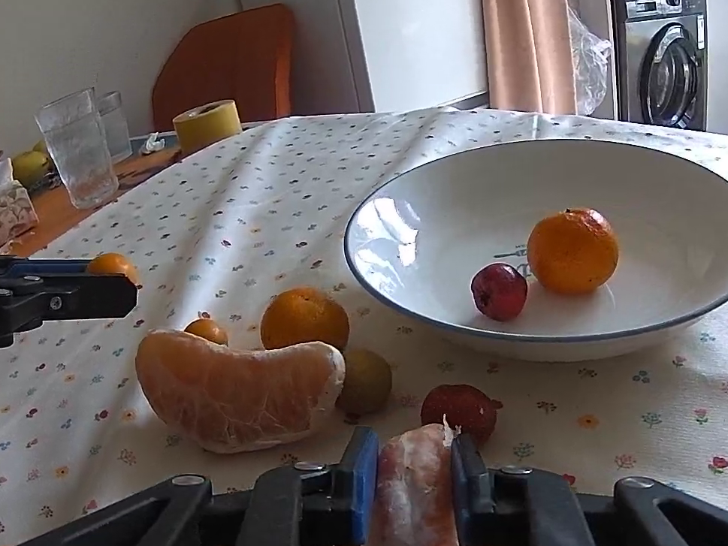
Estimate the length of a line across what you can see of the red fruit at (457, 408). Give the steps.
Physical span ~ 2.7 cm
Opposite edges: (426, 396), (496, 424)
Span in pixels = sqrt((496 - 426)**2 + (424 - 396)**2) = 75 px
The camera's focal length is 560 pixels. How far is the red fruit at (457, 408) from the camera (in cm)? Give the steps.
Depth = focal length * physical span / span in pixels = 560 * 2.7 / 75 = 20.2 cm
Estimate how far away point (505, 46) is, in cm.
118.9
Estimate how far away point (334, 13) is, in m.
1.02
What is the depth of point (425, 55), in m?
1.11
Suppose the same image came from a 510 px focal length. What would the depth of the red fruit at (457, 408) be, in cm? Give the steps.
Depth = focal length * physical span / span in pixels = 510 * 2.7 / 75 = 18.4 cm
